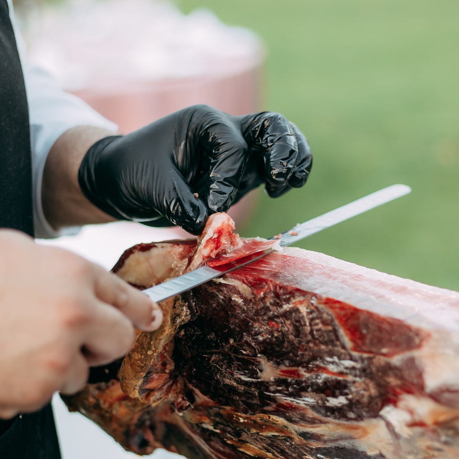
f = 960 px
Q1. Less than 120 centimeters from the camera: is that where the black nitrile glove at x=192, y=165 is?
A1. Yes

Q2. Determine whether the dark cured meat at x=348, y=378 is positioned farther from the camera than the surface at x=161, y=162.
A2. No

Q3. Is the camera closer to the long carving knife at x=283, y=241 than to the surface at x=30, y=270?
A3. No

